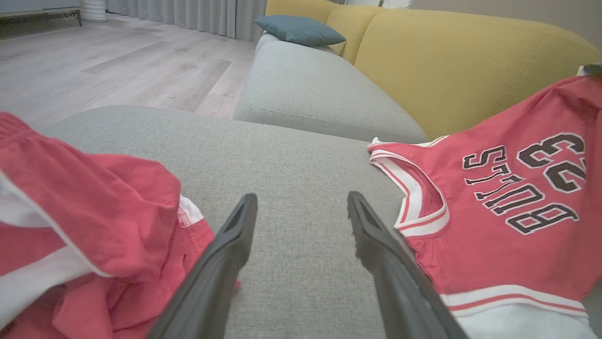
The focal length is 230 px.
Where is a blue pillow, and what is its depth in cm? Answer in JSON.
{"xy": [298, 29], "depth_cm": 144.1}
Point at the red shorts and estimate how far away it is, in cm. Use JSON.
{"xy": [70, 235], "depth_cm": 10.4}
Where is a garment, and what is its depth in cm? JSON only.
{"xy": [494, 226], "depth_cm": 24.5}
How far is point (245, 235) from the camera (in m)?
0.085
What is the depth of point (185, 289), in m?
0.061
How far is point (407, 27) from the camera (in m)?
0.952
